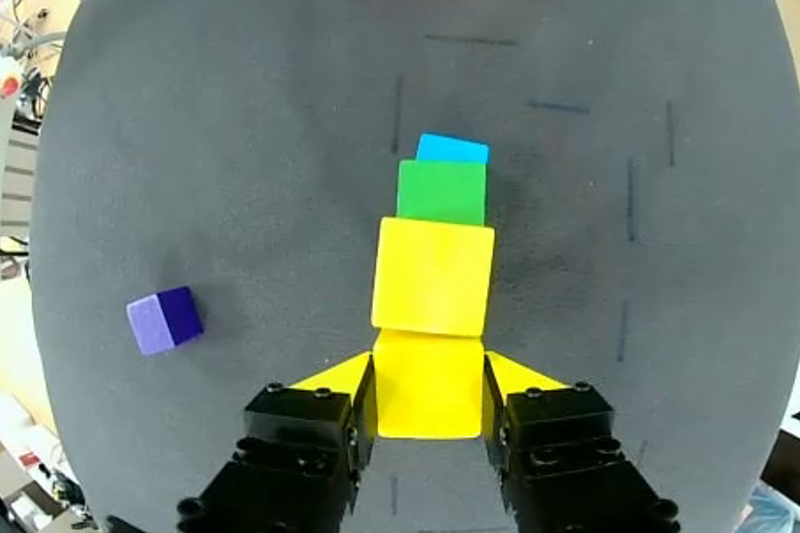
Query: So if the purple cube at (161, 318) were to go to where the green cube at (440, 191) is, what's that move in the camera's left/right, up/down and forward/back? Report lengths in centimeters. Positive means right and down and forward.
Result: (14.3, -6.0, -2.0)
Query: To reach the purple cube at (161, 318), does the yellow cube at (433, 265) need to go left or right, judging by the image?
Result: left
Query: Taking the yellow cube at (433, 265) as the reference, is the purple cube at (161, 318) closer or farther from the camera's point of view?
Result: farther
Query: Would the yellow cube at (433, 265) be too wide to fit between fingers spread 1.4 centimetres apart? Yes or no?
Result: Yes.
